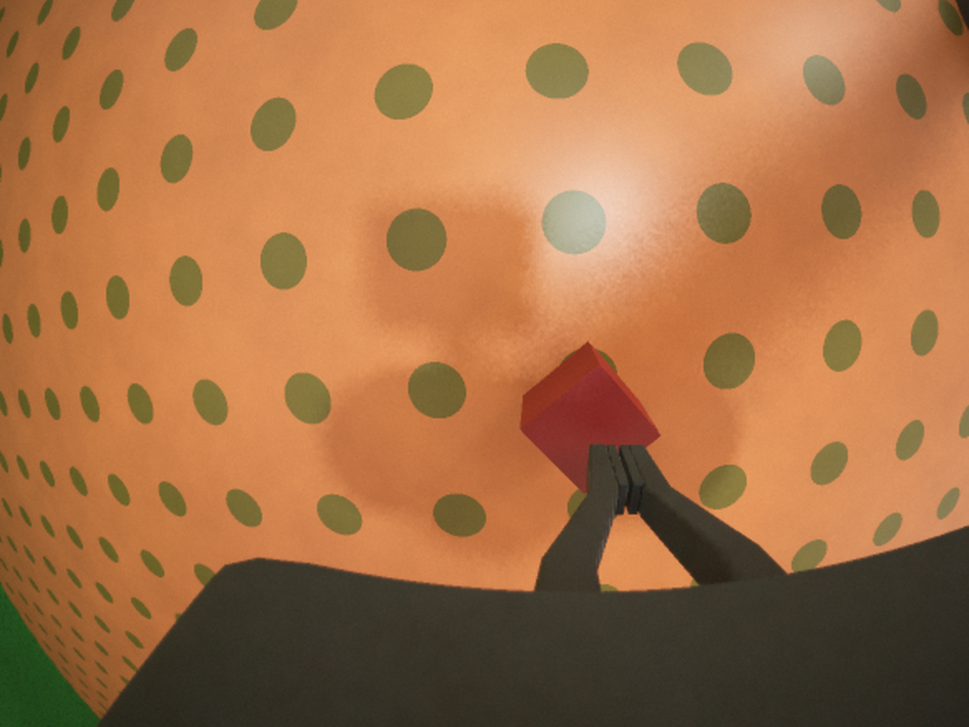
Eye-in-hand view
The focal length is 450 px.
Prompt: wrist camera vertical offset from the gripper axis to the block
Answer in meters.
Response: up by 0.008

Prompt: The block — how far ahead of the fingertips along the approach axis in meters?
Response: 0.012

Prompt: wrist camera vertical offset from the gripper axis to the surface at [913, 380]
Answer in meters.
Response: up by 0.003

Prompt: Side offset from my fingertips to the block in meters?
Response: left by 0.008

Prompt: does the surface at [878, 296] fall within 0.3 m of gripper tips
Response: Yes

